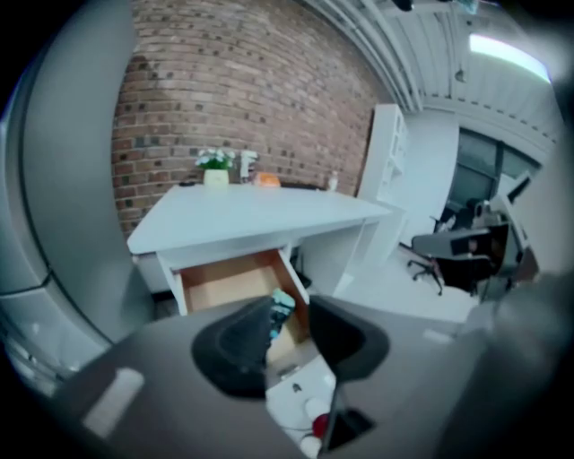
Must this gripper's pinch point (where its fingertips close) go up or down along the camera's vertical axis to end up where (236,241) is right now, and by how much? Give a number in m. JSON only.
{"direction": "up", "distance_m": 0.028}

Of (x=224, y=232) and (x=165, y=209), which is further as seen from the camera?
(x=165, y=209)

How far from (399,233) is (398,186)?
43.38 inches

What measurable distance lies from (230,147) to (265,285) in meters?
0.700

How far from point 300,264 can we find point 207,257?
3.078ft

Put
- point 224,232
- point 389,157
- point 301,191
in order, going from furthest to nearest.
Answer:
point 389,157 > point 301,191 > point 224,232

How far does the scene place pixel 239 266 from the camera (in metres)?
0.358

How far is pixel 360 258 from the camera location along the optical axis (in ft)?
3.329

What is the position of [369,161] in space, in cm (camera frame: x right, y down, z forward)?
(95.0, -78.5, 132.1)

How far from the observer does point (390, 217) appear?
1.235 metres

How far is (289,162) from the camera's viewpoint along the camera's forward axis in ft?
2.885

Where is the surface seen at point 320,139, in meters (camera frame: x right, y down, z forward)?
(0.262, -0.717, 0.938)

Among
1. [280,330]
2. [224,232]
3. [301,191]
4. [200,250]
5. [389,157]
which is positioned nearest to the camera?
[224,232]

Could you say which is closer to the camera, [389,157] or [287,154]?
[287,154]

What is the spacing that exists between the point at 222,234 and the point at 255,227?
6.0 centimetres

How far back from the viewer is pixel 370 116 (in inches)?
45.86

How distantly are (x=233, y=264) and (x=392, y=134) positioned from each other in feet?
5.955

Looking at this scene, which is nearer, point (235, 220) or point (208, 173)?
point (235, 220)

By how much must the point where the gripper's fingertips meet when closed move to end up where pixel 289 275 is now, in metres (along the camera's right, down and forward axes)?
(-0.003, 0.076, 0.259)

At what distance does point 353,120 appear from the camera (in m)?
1.042

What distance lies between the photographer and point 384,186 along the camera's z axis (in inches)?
54.86

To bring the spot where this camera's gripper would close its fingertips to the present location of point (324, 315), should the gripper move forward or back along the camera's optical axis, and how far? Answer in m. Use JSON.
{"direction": "back", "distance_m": 0.022}

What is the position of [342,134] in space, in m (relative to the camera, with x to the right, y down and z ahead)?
(0.503, -0.875, 1.045)

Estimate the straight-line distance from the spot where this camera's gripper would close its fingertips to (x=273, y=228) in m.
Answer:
0.154

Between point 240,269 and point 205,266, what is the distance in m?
0.110

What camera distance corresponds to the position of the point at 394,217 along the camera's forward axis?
47.29 inches

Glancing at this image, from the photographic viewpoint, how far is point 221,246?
0.858 feet
